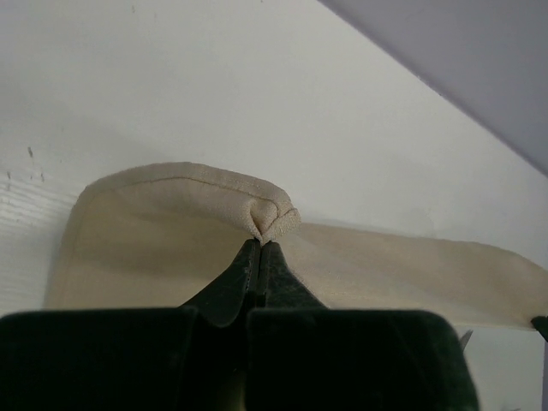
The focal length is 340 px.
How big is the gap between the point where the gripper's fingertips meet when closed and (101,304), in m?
0.183

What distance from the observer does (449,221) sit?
54.0 centimetres

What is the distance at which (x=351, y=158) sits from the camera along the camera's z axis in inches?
16.98

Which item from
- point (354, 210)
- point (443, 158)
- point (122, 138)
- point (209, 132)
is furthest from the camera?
point (443, 158)

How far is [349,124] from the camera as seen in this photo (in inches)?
17.03

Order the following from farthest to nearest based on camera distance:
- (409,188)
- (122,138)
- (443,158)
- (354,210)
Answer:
(443,158), (409,188), (354,210), (122,138)

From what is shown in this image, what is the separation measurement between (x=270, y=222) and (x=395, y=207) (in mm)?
365

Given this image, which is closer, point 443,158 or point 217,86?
point 217,86

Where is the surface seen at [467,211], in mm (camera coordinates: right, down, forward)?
(326, 3, 569)

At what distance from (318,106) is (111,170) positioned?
245 mm

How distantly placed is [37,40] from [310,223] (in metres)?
0.301

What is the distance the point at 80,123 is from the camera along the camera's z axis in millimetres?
272

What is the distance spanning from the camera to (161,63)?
12.17 inches

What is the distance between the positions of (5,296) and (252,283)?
245mm

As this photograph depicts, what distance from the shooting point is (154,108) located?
11.98 inches

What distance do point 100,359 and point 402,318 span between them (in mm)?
29

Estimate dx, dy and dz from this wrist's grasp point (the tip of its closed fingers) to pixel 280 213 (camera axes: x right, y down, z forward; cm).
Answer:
(0.8, -1.5, 0.2)

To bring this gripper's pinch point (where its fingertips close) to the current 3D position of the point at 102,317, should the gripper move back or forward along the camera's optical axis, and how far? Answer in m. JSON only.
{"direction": "back", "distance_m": 0.116}

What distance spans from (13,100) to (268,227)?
0.782 ft

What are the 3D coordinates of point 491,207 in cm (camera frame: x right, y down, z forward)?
(39.7, -0.5, 61.4)

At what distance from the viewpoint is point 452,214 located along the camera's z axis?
0.545 meters

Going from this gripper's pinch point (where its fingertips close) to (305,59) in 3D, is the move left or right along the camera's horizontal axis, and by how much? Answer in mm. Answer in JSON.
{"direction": "right", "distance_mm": 40}

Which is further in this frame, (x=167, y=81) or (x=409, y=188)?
(x=409, y=188)

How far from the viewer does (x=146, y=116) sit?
0.985ft

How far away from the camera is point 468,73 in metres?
0.503

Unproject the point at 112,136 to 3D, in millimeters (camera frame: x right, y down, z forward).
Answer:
(-140, -63, 285)

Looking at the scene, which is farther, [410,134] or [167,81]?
[410,134]
